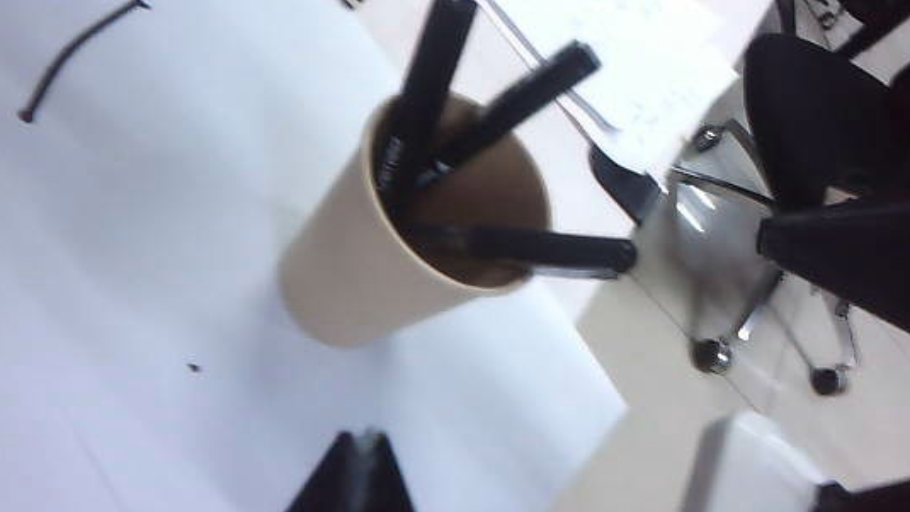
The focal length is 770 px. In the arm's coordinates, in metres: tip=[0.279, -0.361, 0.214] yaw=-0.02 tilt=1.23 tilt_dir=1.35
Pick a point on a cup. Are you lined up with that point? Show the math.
Cup: pixel (393, 250)
Spot straight below the gripper: below the picture
Error right in the picture ≈ 0.046 m
Error up in the picture ≈ 0.092 m
Picture right, in the arm's axes = (cos(yaw), sin(yaw)) = (cos(-0.02), sin(-0.02)) = (1.000, -0.020)
Picture up, in the arm's axes = (-sin(yaw), cos(yaw)) = (0.020, 1.000)
Move = error right · picture right + error up · picture up = 0.046 · (1.000, -0.020) + 0.092 · (0.020, 1.000) = (0.048, 0.091) m
Target = tip + move = (0.279, -0.361) + (0.048, 0.091) = (0.327, -0.270) m
Distance to move = √(0.048² + 0.091²) = 0.103 m
Lined up (within 0.02 m)? 0.103 ≥ 0.02, so no
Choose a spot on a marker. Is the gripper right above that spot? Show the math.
Marker: pixel (431, 72)
Spot straight below the gripper: below the picture
Error right in the picture ≈ 0.041 m
Error up in the picture ≈ 0.140 m
Picture right, in the arm's axes = (cos(yaw), sin(yaw)) = (cos(-0.02), sin(-0.02)) = (1.000, -0.020)
Picture up, in the arm's axes = (-sin(yaw), cos(yaw)) = (0.020, 1.000)
Move = error right · picture right + error up · picture up = 0.041 · (1.000, -0.020) + 0.140 · (0.020, 1.000) = (0.044, 0.139) m
Target = tip + move = (0.279, -0.361) + (0.044, 0.139) = (0.323, -0.222) m
Distance to move = √(0.044² + 0.139²) = 0.146 m
Lined up (within 0.02 m)? 0.146 ≥ 0.02, so no
